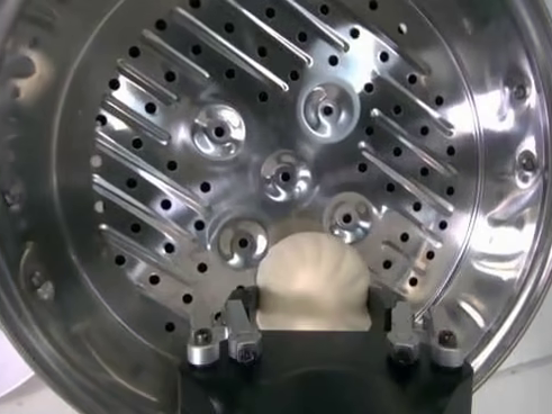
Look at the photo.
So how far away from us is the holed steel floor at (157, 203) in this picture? 24 centimetres
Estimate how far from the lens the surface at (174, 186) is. 24 centimetres
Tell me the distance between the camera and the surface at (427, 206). 26 centimetres
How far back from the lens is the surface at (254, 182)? 24 centimetres
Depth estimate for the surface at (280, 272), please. 23 centimetres
